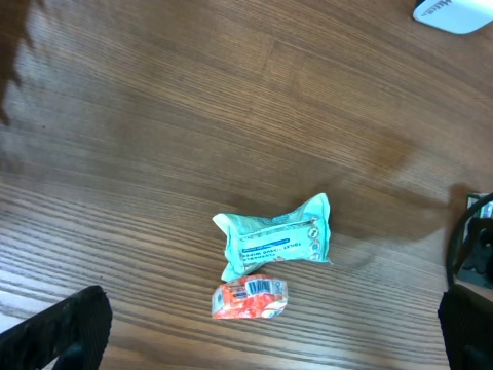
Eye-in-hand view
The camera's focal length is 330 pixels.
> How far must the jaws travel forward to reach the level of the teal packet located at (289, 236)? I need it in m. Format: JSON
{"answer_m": 0.208}
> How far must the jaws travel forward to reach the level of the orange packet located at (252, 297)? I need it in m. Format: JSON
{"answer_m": 0.177}
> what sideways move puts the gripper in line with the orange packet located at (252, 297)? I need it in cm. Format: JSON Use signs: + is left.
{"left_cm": 2.5}
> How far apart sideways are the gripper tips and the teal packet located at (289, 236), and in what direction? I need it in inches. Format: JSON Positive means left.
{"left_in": -0.5}
